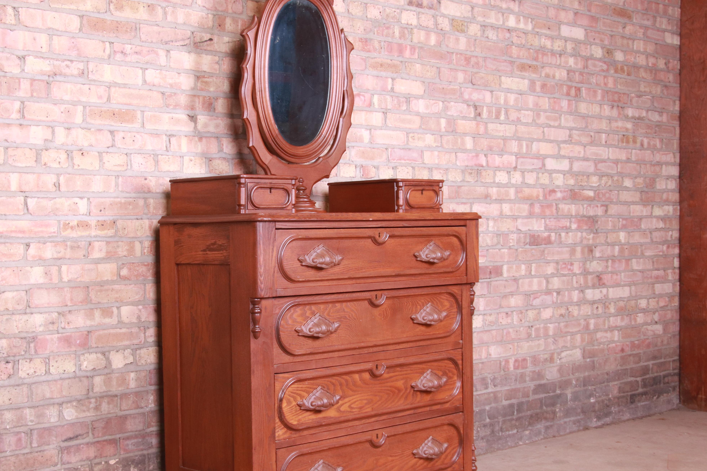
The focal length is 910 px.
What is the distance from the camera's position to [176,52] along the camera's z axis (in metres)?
3.47

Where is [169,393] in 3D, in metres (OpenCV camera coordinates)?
(-0.68, 0.58, 3.32)

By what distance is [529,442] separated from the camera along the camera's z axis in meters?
4.91

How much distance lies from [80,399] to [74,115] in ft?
3.32

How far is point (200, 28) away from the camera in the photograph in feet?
11.6

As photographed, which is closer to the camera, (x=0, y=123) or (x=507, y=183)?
(x=0, y=123)

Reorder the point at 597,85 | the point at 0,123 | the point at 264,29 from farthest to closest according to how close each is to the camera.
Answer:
the point at 597,85
the point at 264,29
the point at 0,123

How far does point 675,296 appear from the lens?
6022mm

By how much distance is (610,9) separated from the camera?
556 cm

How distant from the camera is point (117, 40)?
3.30m

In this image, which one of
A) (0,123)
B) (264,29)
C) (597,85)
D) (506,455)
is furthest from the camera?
(597,85)

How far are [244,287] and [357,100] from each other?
57.0 inches

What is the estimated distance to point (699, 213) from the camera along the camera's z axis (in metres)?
5.94

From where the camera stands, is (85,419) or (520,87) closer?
(85,419)

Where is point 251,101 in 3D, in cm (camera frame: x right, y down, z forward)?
(-40, -52, 351)

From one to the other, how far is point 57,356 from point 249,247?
2.64ft

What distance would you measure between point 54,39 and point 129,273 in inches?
34.6

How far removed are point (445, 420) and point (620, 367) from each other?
7.55 ft

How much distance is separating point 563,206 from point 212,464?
9.41 ft

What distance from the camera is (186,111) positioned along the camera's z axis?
3.51 metres

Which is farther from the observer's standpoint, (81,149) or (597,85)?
(597,85)

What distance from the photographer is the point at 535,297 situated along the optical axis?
5.05 meters

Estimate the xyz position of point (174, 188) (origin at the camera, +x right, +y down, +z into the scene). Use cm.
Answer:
(-65, -17, 331)
